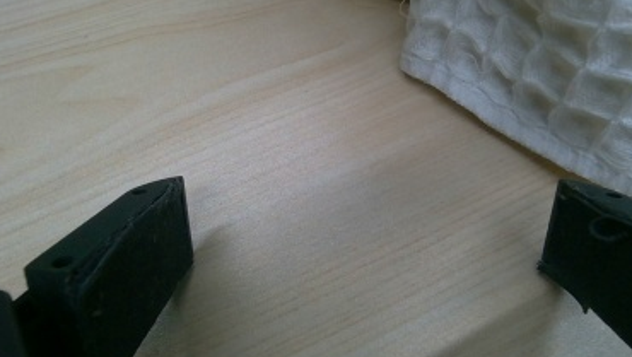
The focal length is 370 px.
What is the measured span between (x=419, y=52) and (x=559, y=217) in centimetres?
7.0

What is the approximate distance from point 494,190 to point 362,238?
40 mm

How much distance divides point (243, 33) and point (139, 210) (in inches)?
3.35

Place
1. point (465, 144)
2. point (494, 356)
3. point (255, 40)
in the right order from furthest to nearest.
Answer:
point (255, 40) → point (465, 144) → point (494, 356)

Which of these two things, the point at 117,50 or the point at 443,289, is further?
the point at 117,50

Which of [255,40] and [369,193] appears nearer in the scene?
[369,193]

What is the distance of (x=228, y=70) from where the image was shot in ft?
0.411

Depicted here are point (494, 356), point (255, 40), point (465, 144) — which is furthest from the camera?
point (255, 40)

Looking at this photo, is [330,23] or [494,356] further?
[330,23]

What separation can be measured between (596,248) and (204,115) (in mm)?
107

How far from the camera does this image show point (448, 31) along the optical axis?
0.381ft

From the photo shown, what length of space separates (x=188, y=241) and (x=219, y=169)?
0.024 m

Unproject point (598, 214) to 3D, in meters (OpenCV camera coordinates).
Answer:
(0.053, 0.007, 0.067)

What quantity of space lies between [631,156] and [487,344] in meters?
0.066

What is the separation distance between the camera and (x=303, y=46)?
0.129 m

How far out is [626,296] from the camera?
6.3 cm

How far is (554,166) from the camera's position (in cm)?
10.5

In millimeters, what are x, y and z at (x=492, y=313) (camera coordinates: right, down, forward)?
(43, 33, 88)

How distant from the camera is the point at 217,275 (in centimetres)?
9.5

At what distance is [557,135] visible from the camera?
105 millimetres

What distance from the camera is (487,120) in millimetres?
111

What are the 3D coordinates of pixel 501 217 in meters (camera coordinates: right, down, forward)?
(0.051, 0.011, 0.098)

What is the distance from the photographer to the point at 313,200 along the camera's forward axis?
10.4 cm
